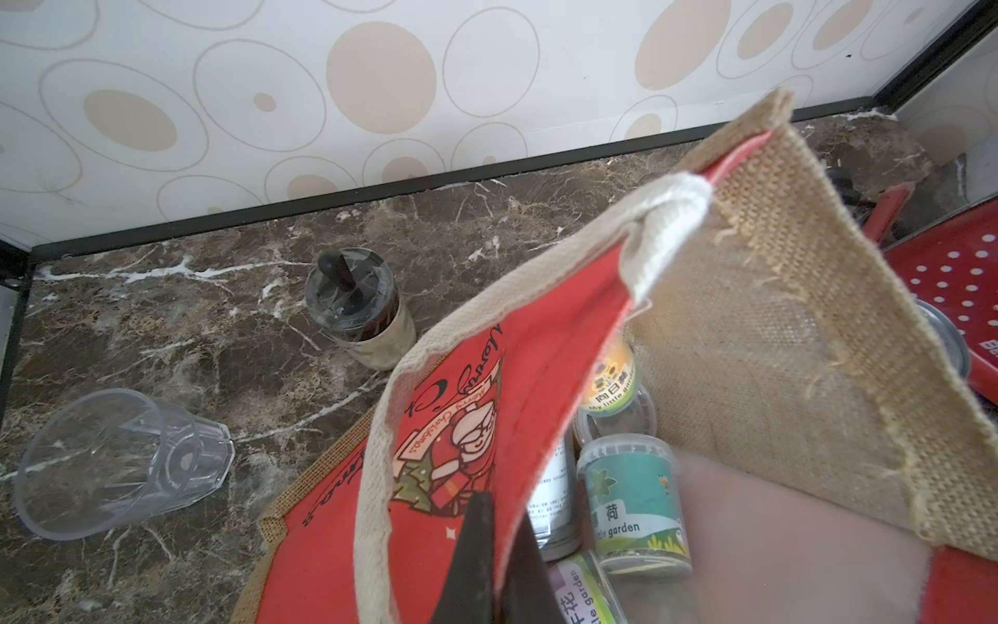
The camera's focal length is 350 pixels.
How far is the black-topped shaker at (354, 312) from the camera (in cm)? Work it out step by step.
Actual size ≈ 6.1 cm
Edges: (332, 339), (391, 272)
Size in the image = sqrt((391 - 332)^2 + (339 - 272)^2) = 89 px
Depth = focal length * actual size / size in the image = 350 * 6.1 / 89 = 24.0 cm
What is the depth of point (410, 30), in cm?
31.2
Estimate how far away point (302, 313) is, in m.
0.356
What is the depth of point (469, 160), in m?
0.453
